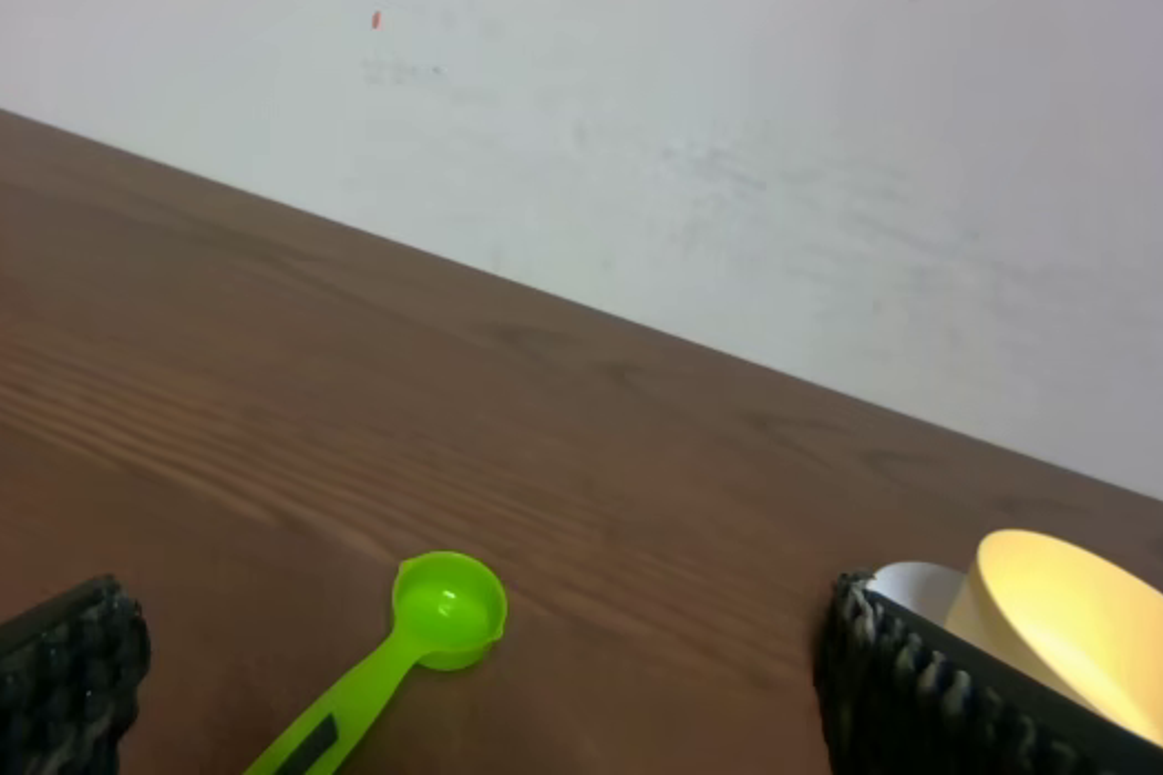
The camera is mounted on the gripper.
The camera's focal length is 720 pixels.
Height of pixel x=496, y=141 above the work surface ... 10 cm
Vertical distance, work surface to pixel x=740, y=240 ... 9 cm
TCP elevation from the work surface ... 17 cm
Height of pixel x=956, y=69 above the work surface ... 25 cm
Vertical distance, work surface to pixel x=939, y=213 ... 16 cm
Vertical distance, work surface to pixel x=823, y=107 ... 20 cm
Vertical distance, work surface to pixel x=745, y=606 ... 0 cm
